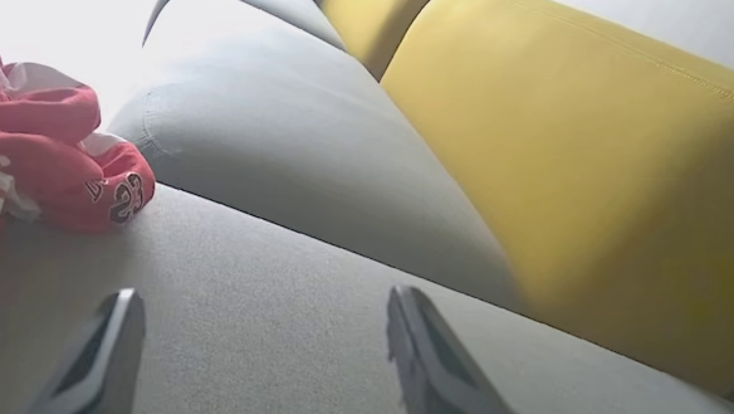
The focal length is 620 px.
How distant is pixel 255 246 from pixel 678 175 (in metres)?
0.527

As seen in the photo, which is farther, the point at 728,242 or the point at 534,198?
the point at 534,198

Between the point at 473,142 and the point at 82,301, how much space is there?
0.887 m

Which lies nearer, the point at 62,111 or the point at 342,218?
the point at 62,111

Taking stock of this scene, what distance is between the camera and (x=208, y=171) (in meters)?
0.669

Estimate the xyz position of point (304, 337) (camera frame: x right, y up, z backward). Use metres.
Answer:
(-0.039, -0.081, -0.381)

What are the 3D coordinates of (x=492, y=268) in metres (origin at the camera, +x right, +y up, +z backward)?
(0.156, -0.080, -0.836)

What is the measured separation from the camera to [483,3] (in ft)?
4.463

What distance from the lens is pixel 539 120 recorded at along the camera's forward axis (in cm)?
99.0

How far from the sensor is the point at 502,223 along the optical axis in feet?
3.167

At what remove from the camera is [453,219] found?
33.34 inches

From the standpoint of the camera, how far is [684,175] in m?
0.753

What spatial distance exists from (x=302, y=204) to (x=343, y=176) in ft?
0.244

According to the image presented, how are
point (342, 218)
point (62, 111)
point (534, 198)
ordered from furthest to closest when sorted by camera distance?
point (534, 198)
point (342, 218)
point (62, 111)

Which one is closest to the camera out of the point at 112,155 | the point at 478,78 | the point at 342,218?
the point at 112,155

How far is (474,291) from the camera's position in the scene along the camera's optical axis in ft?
2.653

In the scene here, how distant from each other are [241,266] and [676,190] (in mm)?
548

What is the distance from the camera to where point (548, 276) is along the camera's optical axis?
846mm

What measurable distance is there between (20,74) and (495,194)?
772 millimetres

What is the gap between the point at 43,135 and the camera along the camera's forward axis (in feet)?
1.001

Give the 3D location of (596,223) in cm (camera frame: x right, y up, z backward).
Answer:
(27.4, -2.0, -81.2)

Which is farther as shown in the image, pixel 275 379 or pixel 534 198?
pixel 534 198

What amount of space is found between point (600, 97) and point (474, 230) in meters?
0.257
